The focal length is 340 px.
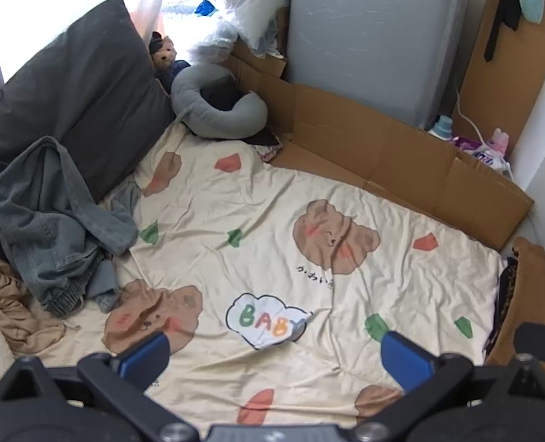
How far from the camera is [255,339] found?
0.58 metres

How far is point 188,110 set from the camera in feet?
2.78

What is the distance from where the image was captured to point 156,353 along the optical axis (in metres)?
0.12

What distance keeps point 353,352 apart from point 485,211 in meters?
0.52

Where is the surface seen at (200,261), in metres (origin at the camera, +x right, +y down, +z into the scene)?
(-0.157, 0.087, 0.706)

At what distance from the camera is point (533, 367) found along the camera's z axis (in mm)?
68

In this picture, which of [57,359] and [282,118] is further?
[282,118]

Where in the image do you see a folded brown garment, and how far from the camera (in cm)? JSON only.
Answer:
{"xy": [542, 298], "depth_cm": 53.7}

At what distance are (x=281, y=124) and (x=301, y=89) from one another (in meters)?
0.15

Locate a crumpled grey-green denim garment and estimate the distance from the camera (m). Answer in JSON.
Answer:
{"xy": [54, 222], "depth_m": 0.596}

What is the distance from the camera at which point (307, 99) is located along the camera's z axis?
0.95 meters

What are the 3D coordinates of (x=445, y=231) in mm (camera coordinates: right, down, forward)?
(461, 19, 802)

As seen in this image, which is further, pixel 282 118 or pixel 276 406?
pixel 282 118

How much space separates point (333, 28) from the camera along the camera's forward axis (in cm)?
78.7

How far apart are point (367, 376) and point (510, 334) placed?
0.32 metres

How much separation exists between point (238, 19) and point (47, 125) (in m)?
0.58

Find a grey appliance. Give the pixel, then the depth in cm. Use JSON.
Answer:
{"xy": [376, 31], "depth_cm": 72.8}

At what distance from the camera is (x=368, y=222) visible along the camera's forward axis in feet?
2.68

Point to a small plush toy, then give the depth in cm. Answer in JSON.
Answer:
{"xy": [163, 53], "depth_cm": 87.7}

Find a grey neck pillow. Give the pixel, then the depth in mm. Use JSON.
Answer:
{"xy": [215, 105], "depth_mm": 916}

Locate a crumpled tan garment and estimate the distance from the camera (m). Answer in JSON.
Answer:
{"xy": [4, 303], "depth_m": 0.501}

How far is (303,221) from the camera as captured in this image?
0.80 metres

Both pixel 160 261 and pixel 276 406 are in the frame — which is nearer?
pixel 276 406
